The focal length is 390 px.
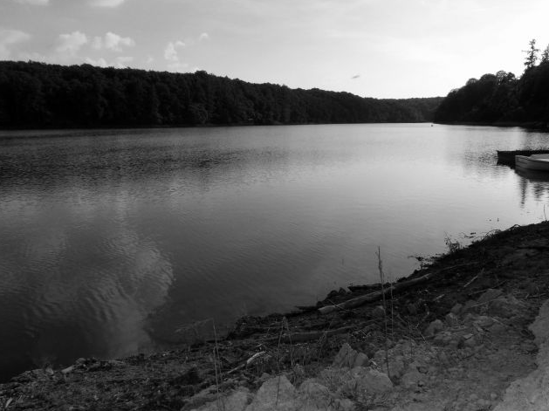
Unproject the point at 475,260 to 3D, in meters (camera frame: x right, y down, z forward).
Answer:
(5.29, 1.44, 10.44)

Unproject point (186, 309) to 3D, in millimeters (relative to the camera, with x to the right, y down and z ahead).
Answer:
(-2100, 2467, 9473)

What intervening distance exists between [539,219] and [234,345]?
16.1 m

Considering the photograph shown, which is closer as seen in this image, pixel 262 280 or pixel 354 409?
pixel 354 409

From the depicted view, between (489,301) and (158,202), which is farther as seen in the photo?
(158,202)

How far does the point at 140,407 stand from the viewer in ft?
16.1

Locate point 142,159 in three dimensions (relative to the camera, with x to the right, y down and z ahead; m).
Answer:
(-12.93, -4.54, 38.46)

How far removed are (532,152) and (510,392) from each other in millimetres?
40083

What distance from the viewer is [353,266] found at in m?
12.0

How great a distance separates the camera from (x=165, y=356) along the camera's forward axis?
7.08 m

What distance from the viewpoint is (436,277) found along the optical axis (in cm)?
963

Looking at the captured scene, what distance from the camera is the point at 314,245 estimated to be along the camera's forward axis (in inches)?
541

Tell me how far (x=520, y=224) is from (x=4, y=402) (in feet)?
57.7

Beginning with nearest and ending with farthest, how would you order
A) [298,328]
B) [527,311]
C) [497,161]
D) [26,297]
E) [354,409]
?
[354,409]
[527,311]
[298,328]
[26,297]
[497,161]

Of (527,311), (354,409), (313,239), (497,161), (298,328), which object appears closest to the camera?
(354,409)

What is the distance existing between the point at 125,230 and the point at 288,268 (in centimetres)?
740

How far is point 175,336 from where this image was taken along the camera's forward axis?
27.2 feet

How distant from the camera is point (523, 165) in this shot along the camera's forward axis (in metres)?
31.9

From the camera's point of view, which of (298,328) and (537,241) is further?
(537,241)

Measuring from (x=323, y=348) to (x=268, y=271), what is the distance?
18.8 feet

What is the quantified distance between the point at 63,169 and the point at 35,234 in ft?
59.7

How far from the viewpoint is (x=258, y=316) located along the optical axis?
907 centimetres

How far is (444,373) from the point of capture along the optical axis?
4.46 meters
